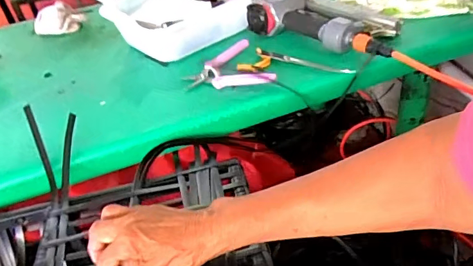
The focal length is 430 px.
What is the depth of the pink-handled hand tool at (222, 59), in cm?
67.7
